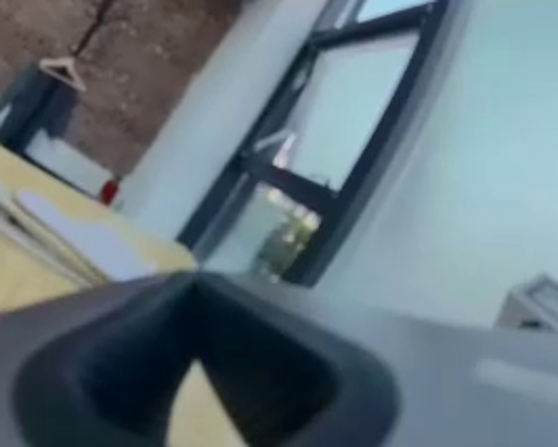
Checking: how far is the spot at pixel (248, 30) from my camera right now?
Approximately 1.91 m

What depth does the camera see the spot at pixel (479, 74) at?
Approximately 0.93 m

Find the depth of the spot at pixel (387, 177).
Approximately 1.01 m

Need depth of the spot at pixel (91, 139) from the camera.
Approximately 2.29 m

What's the distance to the spot at pixel (332, 147) from the camera position?
Approximately 1.45 m

Which is the far one, the spot at pixel (1, 1) or the spot at pixel (7, 198)?
The spot at pixel (1, 1)

